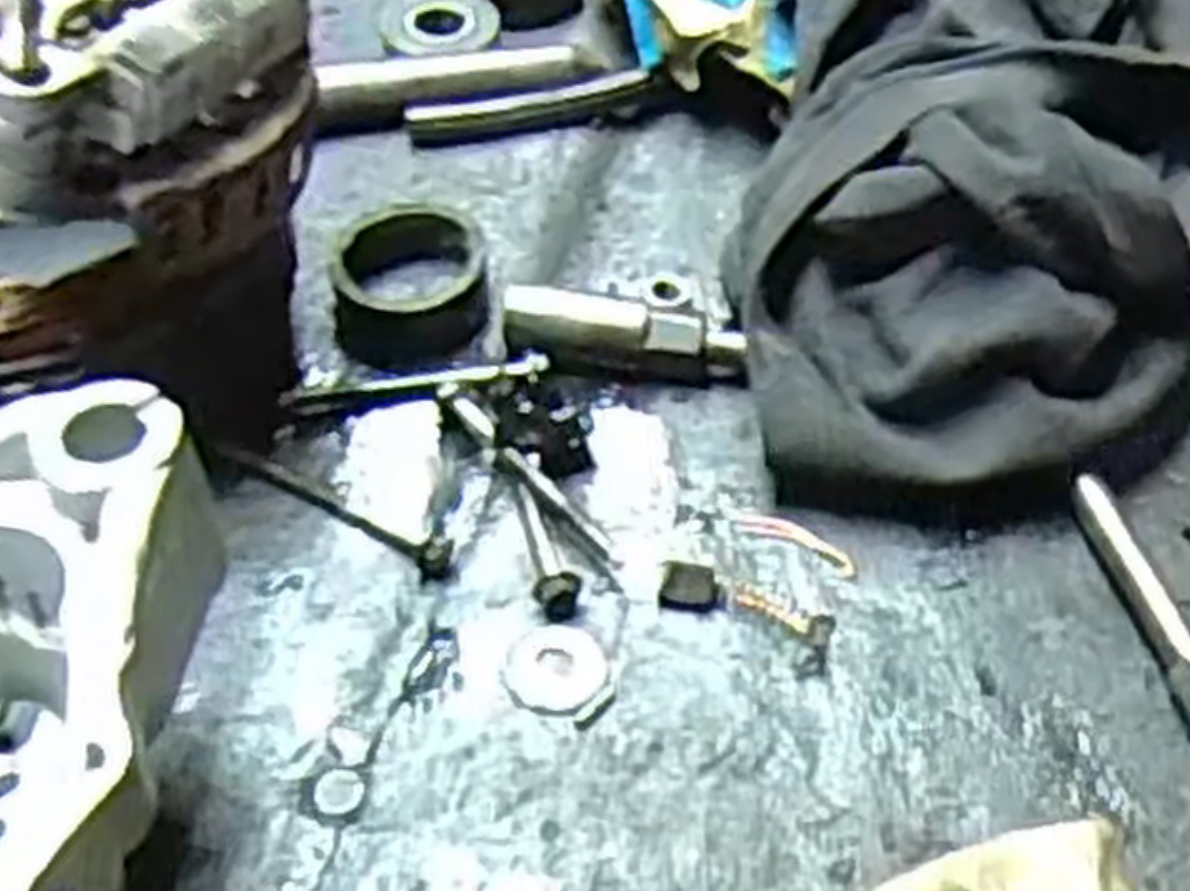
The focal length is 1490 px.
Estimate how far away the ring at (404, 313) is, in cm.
37.3
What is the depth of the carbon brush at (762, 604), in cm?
32.8
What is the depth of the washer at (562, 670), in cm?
31.7
